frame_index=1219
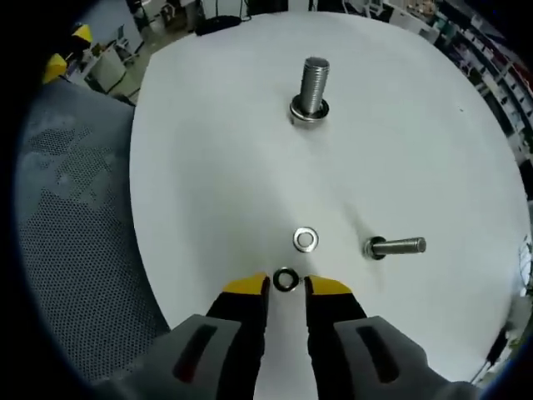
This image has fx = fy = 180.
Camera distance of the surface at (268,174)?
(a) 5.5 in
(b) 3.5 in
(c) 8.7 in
(a)
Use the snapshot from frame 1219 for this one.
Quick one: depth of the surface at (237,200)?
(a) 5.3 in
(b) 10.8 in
(a)
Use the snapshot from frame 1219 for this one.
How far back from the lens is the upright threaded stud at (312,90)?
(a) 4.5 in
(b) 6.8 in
(a)
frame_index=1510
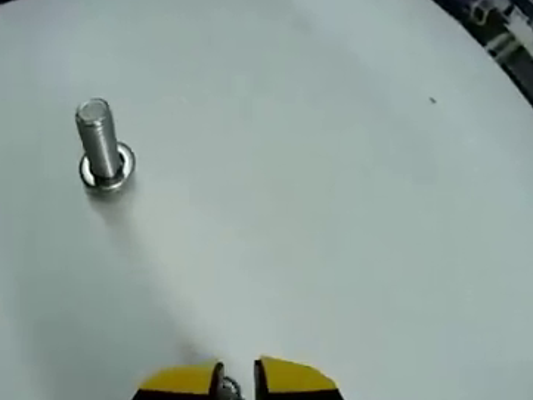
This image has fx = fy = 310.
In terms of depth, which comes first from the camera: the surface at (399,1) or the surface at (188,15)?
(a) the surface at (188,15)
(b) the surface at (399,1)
(a)
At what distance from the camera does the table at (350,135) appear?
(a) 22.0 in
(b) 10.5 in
(b)
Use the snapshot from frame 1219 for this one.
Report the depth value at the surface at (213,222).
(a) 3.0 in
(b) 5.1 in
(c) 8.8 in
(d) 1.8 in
(b)
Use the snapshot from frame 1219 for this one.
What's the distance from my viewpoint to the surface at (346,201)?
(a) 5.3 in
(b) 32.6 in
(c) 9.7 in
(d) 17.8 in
(a)
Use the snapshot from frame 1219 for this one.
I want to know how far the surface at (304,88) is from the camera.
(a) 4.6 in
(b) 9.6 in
(a)
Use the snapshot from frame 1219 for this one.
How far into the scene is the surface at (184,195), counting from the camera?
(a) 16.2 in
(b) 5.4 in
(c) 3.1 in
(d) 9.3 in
(b)
